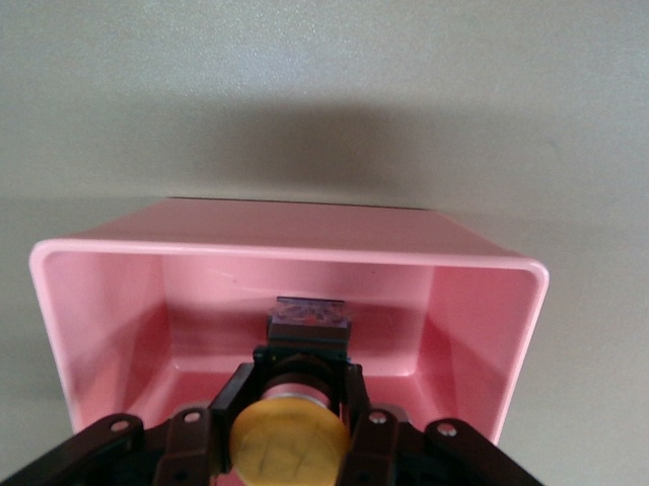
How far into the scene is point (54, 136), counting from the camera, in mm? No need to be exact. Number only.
158
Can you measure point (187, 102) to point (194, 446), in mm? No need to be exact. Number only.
124
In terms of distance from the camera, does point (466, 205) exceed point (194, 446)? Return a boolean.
True
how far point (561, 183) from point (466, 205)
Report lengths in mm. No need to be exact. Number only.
44
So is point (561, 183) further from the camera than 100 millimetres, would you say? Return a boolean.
True
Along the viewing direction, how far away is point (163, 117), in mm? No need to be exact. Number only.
158
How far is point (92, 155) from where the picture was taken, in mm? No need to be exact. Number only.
162
